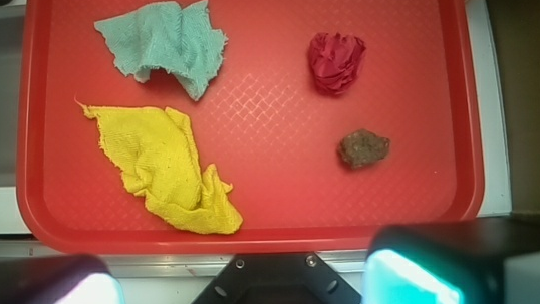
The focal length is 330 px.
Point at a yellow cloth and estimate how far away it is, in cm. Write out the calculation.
Pixel: (149, 142)
Endpoints: (126, 189), (195, 145)
Size in pixels = √((195 − 126)² + (189 − 145)²) = 82 px
True size ≈ 6.4 cm
Depth = focal length × true size ÷ size in pixels = 330 × 6.4 ÷ 82 = 25.8 cm
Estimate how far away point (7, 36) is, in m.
0.31
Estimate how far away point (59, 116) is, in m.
0.29
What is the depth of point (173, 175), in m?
0.26
